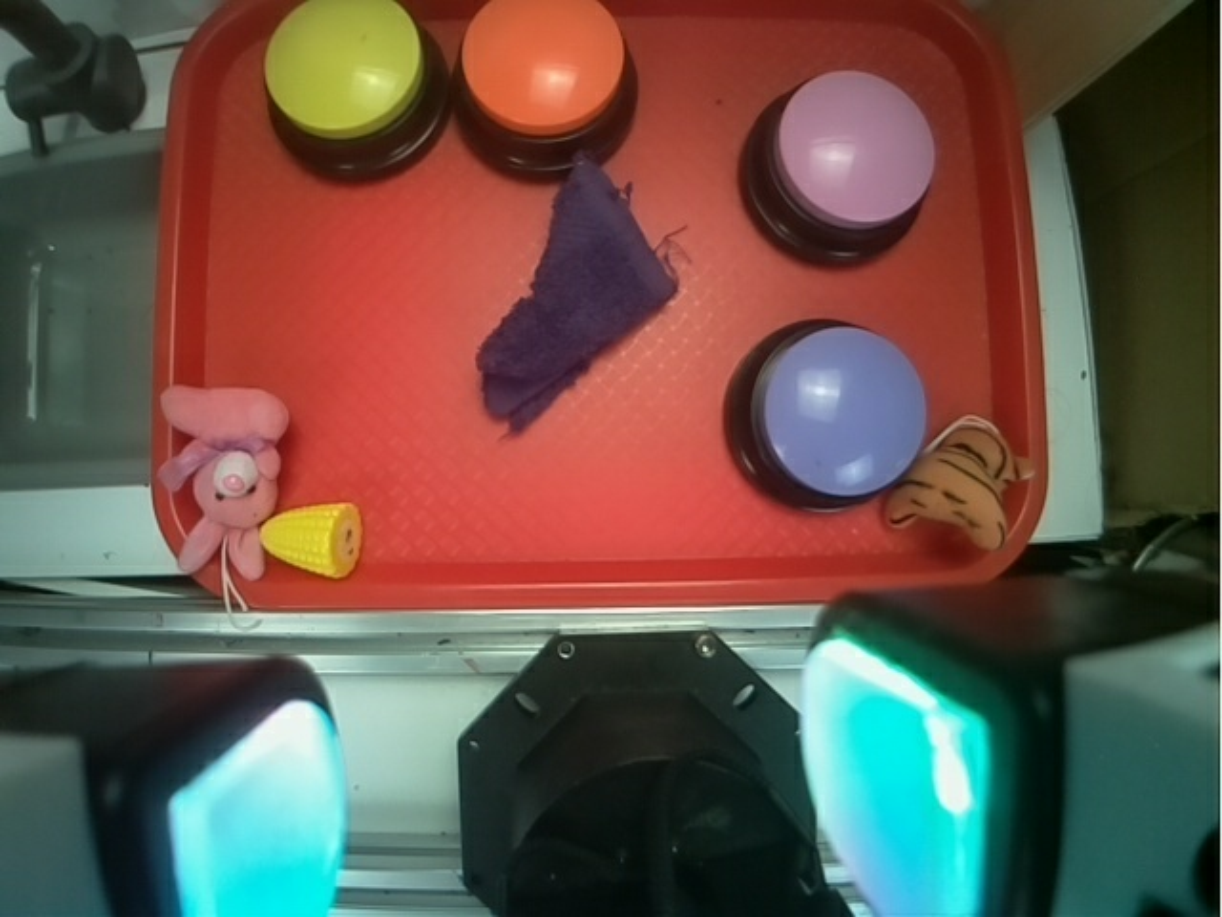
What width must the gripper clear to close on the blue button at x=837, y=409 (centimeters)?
I'd estimate 7.6 cm.
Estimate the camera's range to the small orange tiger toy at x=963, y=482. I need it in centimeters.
About 26.6 cm.
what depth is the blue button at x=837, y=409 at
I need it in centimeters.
It's about 25.9 cm away.
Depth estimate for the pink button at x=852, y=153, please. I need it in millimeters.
262 mm, roughly.
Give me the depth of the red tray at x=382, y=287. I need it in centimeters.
Looks like 29.0 cm.
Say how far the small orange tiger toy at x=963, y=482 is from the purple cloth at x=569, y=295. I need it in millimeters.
It's about 190 mm.
